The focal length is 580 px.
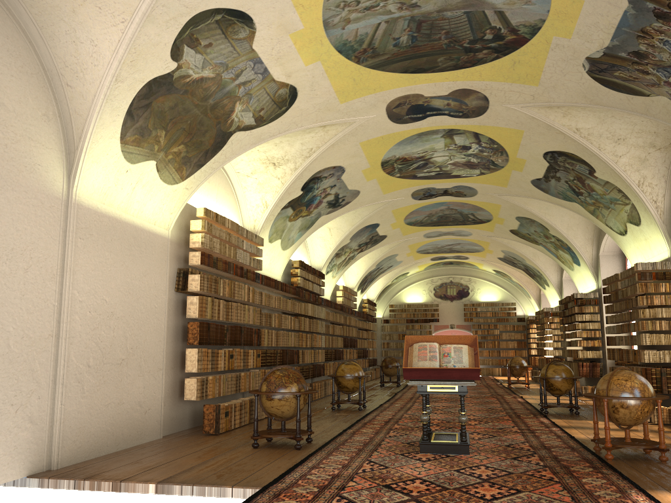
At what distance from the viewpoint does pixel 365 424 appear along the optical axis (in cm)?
1333

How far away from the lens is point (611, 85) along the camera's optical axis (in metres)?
11.1

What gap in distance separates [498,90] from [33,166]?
9417mm

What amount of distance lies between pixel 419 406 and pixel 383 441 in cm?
696

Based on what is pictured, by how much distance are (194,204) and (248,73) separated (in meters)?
3.99

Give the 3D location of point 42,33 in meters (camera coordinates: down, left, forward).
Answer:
(-3.29, 4.20, 8.33)

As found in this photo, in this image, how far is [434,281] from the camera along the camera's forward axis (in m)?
40.6

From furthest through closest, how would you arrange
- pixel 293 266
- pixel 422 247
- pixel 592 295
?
pixel 422 247 > pixel 592 295 > pixel 293 266

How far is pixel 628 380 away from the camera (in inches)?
365

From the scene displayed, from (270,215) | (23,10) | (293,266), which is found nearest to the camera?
(23,10)

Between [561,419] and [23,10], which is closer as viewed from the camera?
[23,10]

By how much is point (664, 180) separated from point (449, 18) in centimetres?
756

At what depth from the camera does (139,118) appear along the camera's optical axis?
967 cm

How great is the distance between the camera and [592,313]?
22.8 metres

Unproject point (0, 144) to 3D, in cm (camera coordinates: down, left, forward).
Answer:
(-159, 447, 777)

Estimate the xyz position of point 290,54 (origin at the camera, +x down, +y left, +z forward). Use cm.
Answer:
(-381, 82, 1057)

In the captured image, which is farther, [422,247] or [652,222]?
[422,247]

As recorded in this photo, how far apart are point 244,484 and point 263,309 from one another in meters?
10.5

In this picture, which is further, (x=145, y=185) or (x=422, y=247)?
(x=422, y=247)

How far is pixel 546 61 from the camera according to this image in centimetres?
1115

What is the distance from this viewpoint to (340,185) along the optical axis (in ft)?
59.3

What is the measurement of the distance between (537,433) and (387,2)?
8.73 meters

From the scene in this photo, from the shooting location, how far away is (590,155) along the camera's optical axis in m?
14.5
